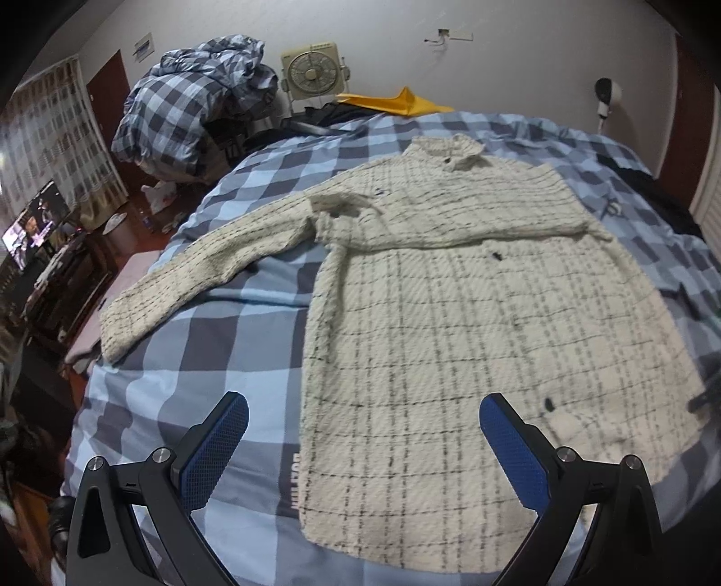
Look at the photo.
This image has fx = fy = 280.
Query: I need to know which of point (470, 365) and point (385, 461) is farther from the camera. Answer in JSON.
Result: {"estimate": "point (470, 365)"}
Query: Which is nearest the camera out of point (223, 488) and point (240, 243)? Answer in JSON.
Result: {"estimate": "point (223, 488)"}
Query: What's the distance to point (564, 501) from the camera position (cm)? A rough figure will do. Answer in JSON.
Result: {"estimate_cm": 4}
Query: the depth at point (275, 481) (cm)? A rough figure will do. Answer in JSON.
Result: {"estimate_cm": 21}
